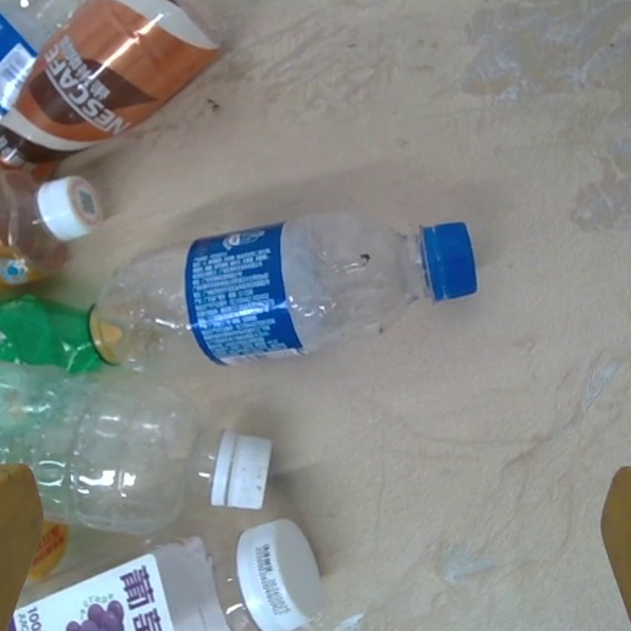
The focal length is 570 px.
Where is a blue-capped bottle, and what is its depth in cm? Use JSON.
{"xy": [299, 285], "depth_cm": 21.7}
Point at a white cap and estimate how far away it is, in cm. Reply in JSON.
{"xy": [277, 565], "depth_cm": 21.2}
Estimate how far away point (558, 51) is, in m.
0.261
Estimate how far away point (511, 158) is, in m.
0.257
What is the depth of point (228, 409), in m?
0.274
